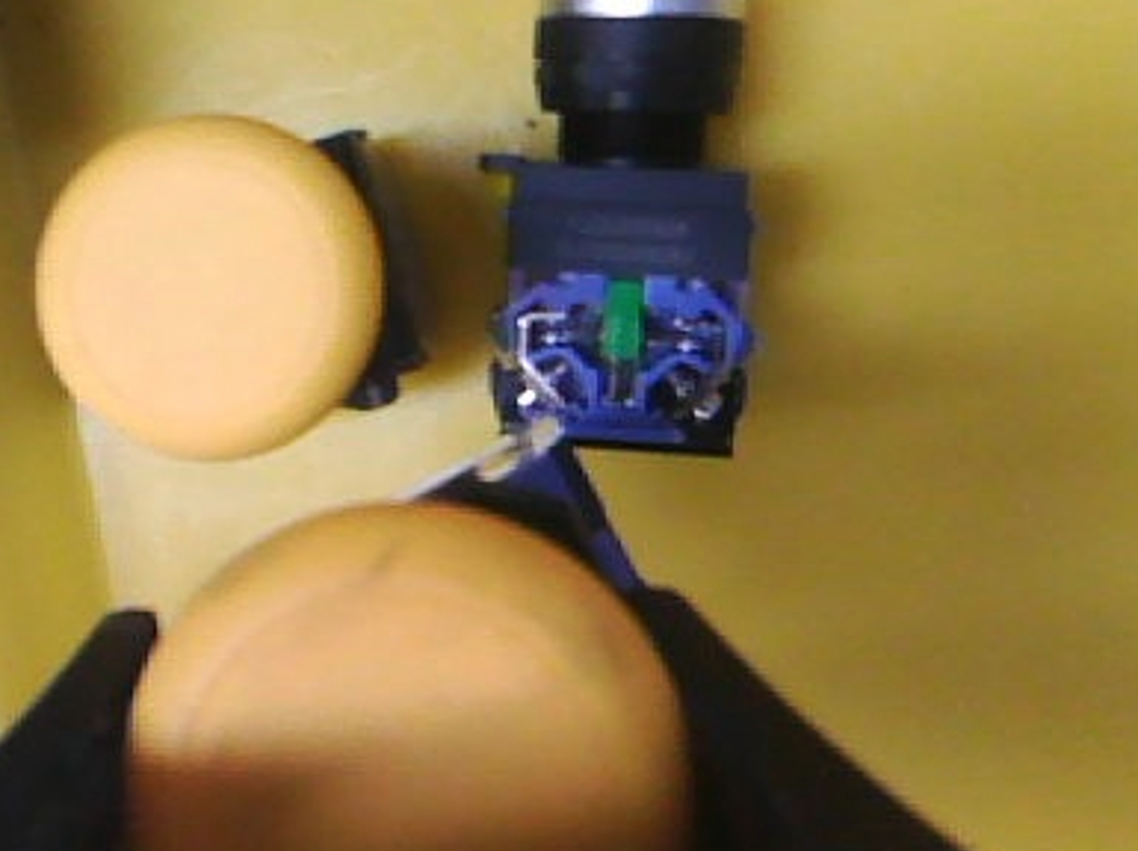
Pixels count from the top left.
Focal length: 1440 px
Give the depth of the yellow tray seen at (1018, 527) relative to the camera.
22.2 cm.
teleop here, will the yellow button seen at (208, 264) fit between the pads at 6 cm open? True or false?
True.
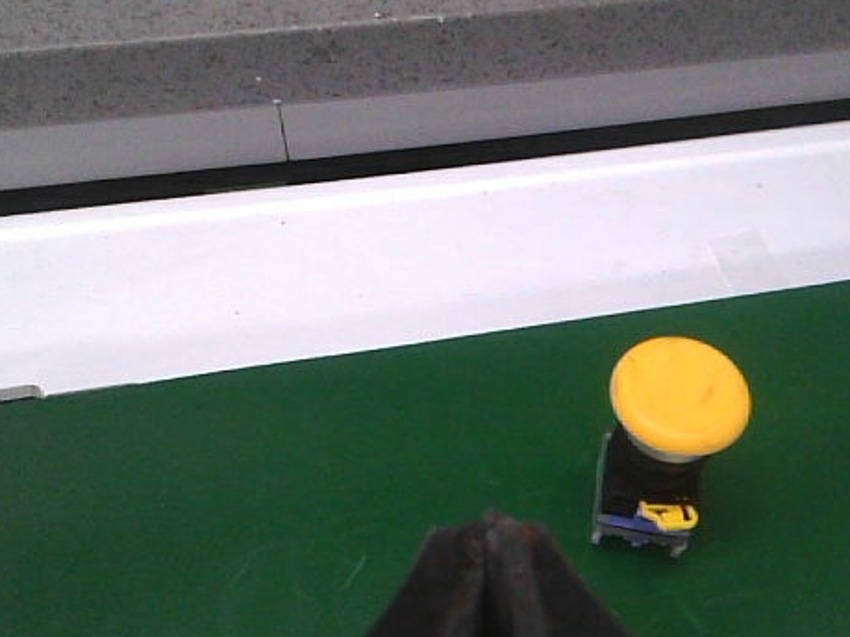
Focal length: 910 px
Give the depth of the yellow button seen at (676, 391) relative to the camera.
25.6 cm.
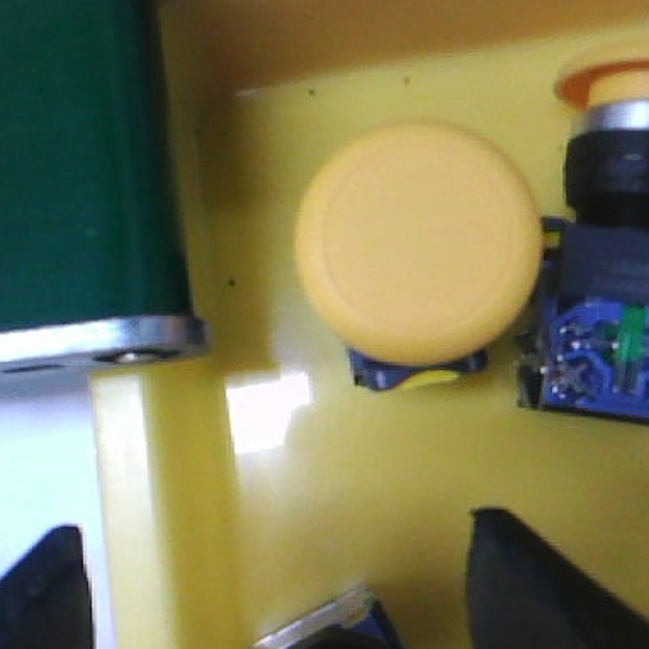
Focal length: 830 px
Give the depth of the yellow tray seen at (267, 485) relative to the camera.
20.3 cm.
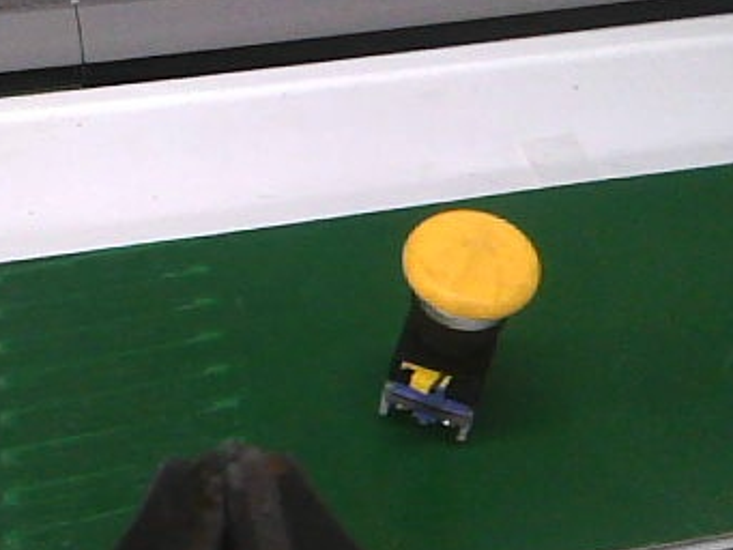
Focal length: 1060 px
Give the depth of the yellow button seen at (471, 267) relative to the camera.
30.9 cm.
